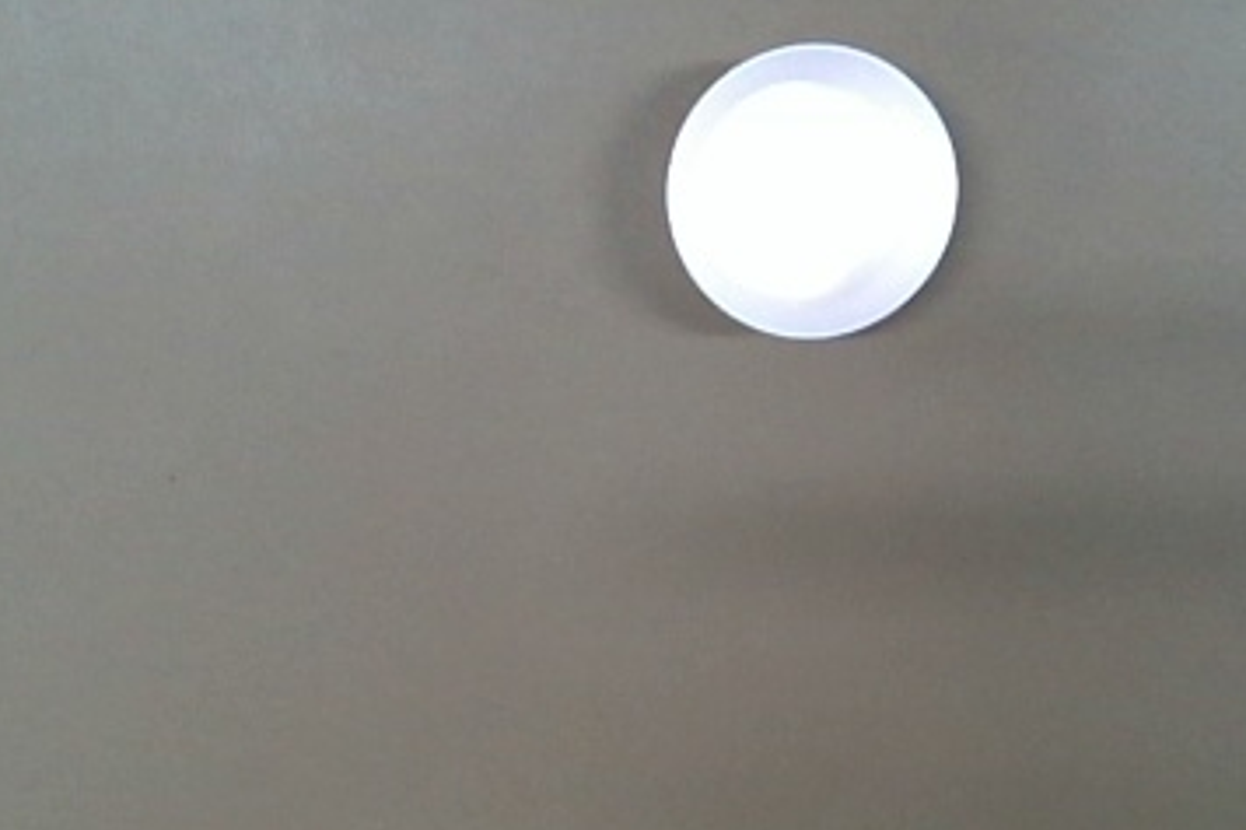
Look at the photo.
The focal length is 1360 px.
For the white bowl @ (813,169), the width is 0.123 metres.
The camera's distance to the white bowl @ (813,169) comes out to 0.596 metres.
